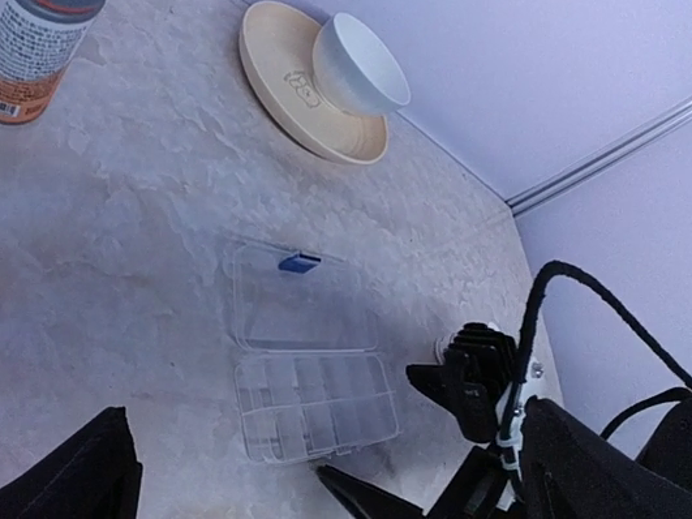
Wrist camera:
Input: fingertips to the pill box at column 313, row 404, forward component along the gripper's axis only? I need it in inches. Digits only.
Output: 5.4
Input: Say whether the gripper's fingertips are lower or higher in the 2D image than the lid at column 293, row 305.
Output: lower
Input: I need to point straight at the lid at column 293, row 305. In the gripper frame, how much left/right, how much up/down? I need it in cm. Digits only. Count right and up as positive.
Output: (-2.0, -11.4)
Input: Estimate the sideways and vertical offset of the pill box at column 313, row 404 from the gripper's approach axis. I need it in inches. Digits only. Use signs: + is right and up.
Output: (-0.3, -6.1)
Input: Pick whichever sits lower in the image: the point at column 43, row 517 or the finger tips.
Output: the point at column 43, row 517
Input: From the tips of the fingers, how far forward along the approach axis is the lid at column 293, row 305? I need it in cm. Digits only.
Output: 19.1
